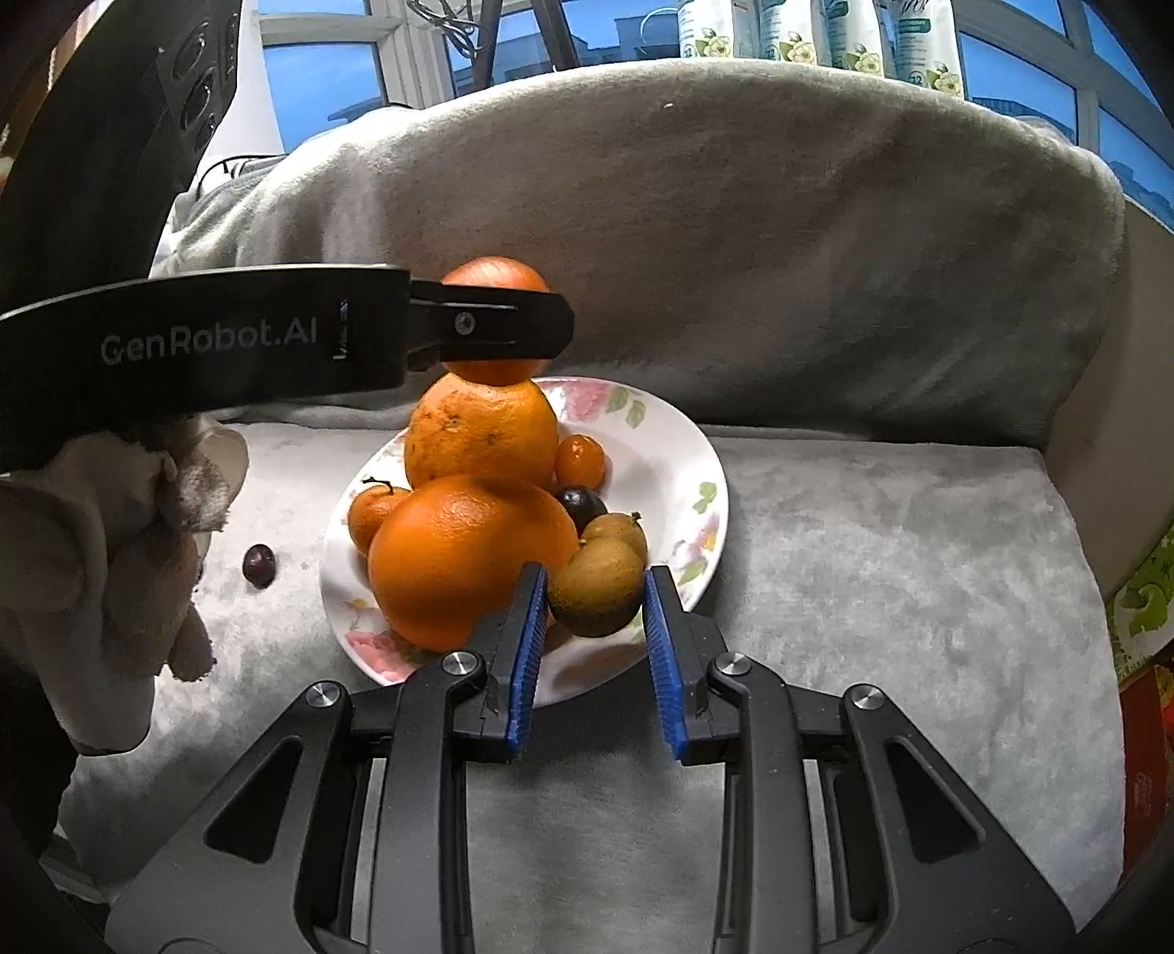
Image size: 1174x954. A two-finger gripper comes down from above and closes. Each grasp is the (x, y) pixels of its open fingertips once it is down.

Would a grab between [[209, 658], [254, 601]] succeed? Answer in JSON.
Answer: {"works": false, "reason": "misses"}

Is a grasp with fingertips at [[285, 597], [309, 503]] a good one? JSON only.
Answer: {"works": false, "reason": "misses"}

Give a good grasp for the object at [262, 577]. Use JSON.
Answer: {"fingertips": [[240, 597], [287, 542]]}

